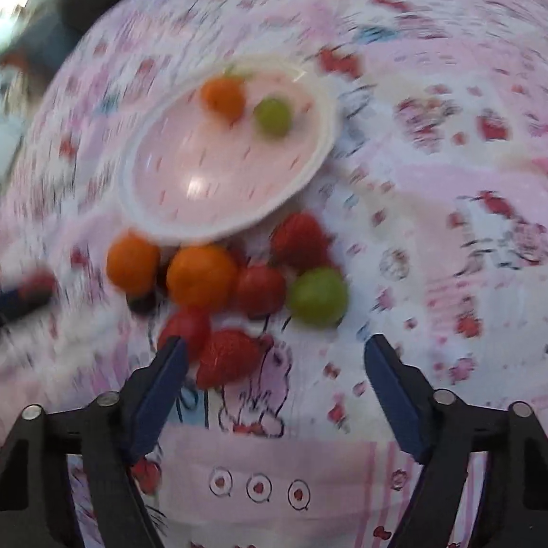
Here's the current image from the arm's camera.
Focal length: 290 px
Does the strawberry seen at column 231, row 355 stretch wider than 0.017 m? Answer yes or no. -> yes
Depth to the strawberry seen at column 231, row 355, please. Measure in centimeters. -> Relative to the camera, the strawberry seen at column 231, row 355 sits at a depth of 14.2 cm.
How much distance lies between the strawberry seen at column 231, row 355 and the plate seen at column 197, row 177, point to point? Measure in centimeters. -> The distance separating the strawberry seen at column 231, row 355 and the plate seen at column 197, row 177 is roughly 15.7 cm.
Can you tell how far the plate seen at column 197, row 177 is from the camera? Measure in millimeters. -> The plate seen at column 197, row 177 sits 235 mm from the camera.
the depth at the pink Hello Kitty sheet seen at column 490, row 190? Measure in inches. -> The z-distance from the camera to the pink Hello Kitty sheet seen at column 490, row 190 is 5.7 in.
